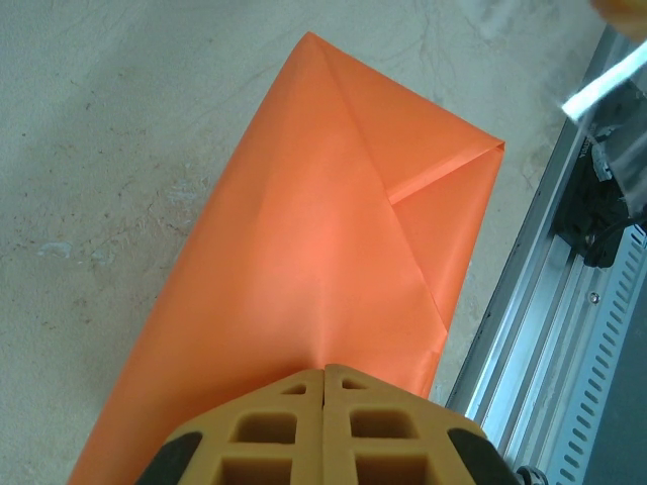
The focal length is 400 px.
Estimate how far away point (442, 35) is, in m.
0.33
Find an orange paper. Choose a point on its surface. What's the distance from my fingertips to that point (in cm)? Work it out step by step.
Where the fingertips would meet: pixel (322, 383), depth ~ 9.4 cm
Orange paper: pixel (327, 252), depth ~ 9.6 cm
Ahead = object depth - fingertip depth = 9.6 - 9.4 = 0.2 cm
Right of the fingertips ~ 0.1 cm
Down from the fingertips ~ -3.1 cm
Straight-line distance = sqrt(ahead**2 + right**2 + down**2) = sqrt(0.2**2 + 0.1**2 + (-3.1)**2) = 3.1 cm
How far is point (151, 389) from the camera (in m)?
0.08
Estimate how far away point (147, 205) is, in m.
0.22
